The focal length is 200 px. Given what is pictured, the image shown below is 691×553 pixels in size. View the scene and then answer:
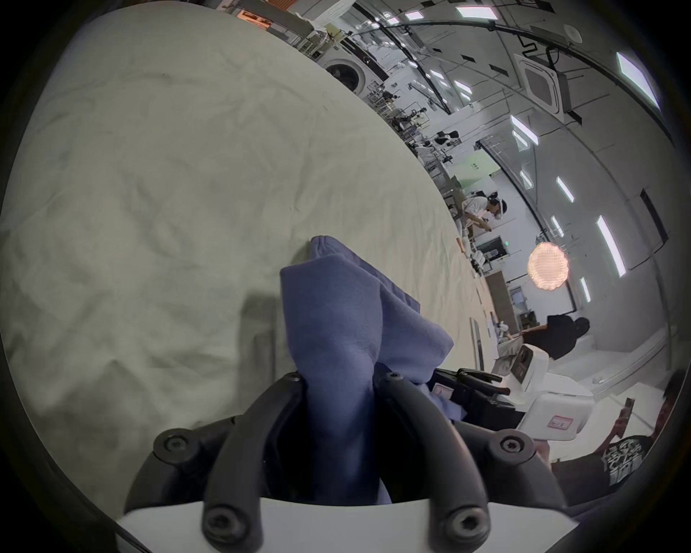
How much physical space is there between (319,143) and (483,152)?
6.63 metres

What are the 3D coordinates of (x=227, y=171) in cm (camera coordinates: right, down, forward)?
(-8.0, -7.1, 11.1)

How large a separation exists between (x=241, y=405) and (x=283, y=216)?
0.393ft

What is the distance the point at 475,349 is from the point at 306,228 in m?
0.49

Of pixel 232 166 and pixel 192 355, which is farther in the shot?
pixel 232 166

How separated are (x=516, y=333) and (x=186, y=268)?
3.76 meters

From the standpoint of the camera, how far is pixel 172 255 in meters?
0.07

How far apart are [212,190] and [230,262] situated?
48 mm

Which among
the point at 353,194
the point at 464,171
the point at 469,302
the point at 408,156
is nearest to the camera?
the point at 353,194

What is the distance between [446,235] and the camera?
1.891 ft

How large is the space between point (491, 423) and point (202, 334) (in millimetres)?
239

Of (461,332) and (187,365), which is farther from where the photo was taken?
(461,332)

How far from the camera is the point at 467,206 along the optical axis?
6.640ft

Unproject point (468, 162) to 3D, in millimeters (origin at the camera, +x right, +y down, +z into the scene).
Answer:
(3474, -3252, 4533)

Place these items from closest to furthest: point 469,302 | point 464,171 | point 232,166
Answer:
point 232,166 < point 469,302 < point 464,171

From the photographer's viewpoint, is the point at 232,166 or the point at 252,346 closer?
the point at 252,346

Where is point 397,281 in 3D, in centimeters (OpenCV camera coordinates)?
(5.9, 0.5, 22.8)

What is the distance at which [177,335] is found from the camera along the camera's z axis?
66mm

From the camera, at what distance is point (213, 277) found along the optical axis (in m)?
0.09

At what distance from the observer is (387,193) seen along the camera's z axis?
12.48 inches

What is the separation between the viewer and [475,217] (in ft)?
6.50

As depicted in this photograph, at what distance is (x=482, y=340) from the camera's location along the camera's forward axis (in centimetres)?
52.5

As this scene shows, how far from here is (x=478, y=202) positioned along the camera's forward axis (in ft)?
6.46
